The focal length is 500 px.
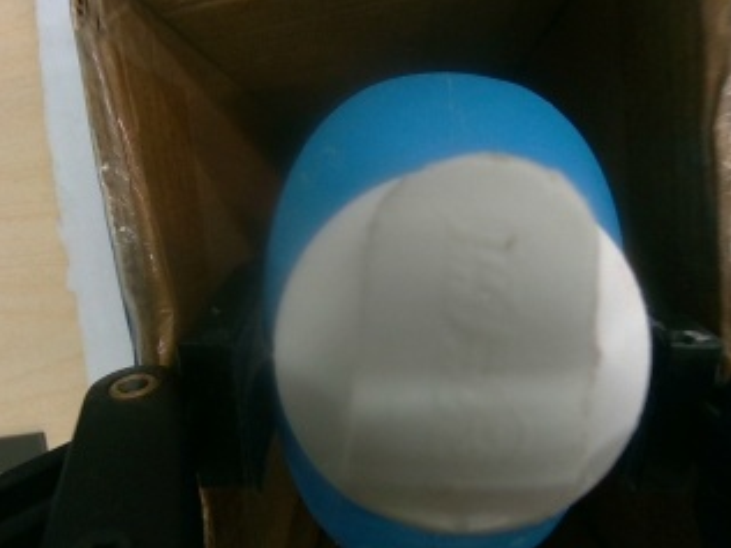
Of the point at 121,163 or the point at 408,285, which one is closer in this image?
the point at 408,285

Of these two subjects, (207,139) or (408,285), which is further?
(207,139)

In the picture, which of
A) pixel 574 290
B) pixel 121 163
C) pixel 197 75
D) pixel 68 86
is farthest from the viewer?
pixel 68 86

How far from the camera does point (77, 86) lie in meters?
0.257

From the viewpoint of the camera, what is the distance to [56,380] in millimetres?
282

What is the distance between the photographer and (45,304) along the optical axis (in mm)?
278

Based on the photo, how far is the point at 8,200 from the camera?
0.275 meters

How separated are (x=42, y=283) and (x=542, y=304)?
293 millimetres

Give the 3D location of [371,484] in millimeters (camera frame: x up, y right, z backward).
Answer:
(-27, 1, -64)

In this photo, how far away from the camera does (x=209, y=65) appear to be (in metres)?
0.104

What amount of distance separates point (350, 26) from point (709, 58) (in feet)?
0.204

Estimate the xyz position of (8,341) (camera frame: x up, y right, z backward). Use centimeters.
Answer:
(-3.8, -20.1, -28.4)

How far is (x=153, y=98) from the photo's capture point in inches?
3.70

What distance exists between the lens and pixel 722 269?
72mm

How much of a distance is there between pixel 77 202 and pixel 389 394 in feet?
0.842

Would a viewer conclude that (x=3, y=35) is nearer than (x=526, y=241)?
No

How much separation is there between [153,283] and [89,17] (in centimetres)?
4.3

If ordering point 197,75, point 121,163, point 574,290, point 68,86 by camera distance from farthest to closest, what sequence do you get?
point 68,86
point 197,75
point 121,163
point 574,290

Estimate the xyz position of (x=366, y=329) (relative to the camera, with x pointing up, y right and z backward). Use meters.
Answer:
(-0.007, 0.000, -0.062)

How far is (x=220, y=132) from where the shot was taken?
0.114m

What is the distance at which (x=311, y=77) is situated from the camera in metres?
0.128

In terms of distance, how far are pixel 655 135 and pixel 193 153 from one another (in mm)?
91

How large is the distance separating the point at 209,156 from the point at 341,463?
0.081m
